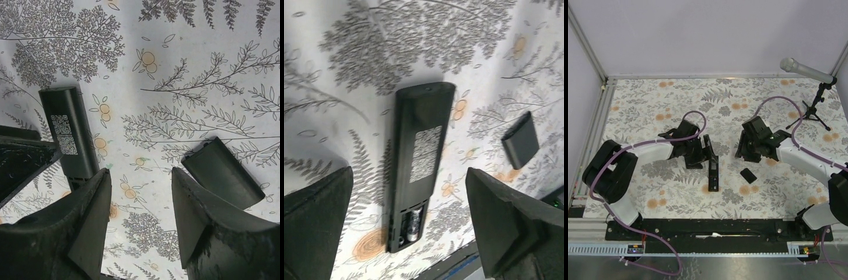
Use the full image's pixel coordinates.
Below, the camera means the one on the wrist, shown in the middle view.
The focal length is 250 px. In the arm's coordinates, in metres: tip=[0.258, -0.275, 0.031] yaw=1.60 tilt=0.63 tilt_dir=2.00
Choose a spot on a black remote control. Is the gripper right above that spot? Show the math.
Black remote control: at (421, 163)
Going straight down, the gripper lands at: (399, 167)
Error right in the image ≈ 0.016 m
Error up in the image ≈ -0.003 m
Image right, in the arm's axes = (cos(yaw), sin(yaw)) = (cos(1.60), sin(1.60)) = (-0.029, 1.000)
Image up, in the arm's axes = (-sin(yaw), cos(yaw)) = (-1.000, -0.029)
Move = error right × image right + error up × image up = 0.016 × (-0.029, 1.000) + (-0.003) × (-1.000, -0.029) = (0.003, 0.016) m
New position = tip + move = (0.258, -0.275) + (0.003, 0.016) = (0.261, -0.259) m
Length of the move = √(0.003² + 0.016²) = 0.016 m
Lined up (within 0.02 m)? 0.016 < 0.02, so yes
